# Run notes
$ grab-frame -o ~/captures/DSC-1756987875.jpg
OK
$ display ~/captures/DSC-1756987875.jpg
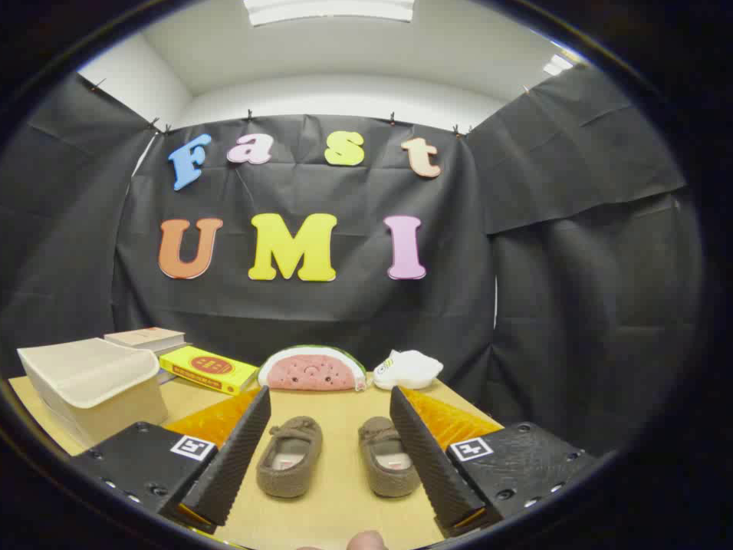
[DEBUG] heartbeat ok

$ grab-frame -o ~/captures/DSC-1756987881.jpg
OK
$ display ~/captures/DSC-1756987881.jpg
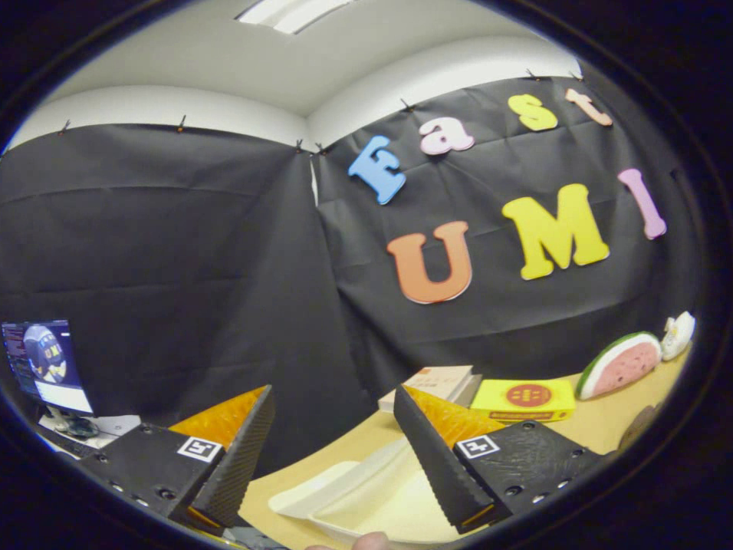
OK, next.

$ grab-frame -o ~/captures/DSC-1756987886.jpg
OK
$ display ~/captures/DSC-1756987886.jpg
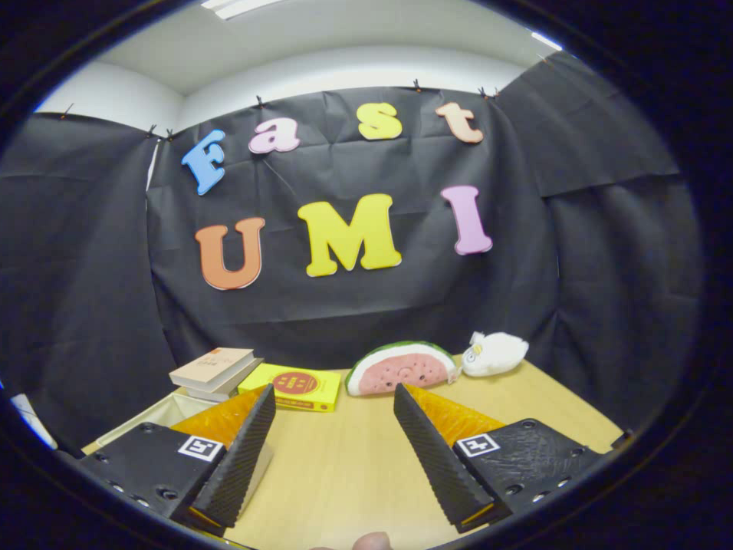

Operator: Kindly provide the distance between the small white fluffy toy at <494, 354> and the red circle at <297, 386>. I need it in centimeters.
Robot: 55.3 cm
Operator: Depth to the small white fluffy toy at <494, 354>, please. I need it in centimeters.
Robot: 59.1 cm
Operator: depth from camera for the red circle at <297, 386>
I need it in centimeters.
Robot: 57.9 cm
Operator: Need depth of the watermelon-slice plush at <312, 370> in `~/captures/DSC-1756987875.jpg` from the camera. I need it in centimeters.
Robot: 60.7 cm
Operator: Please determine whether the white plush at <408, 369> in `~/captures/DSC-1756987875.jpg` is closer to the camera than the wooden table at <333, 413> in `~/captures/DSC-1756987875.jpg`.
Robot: No
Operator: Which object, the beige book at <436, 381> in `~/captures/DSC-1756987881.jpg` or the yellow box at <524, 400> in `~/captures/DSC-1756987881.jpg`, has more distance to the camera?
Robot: The beige book
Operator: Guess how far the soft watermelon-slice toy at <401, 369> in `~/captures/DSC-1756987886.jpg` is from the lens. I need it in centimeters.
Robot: 60.5 cm
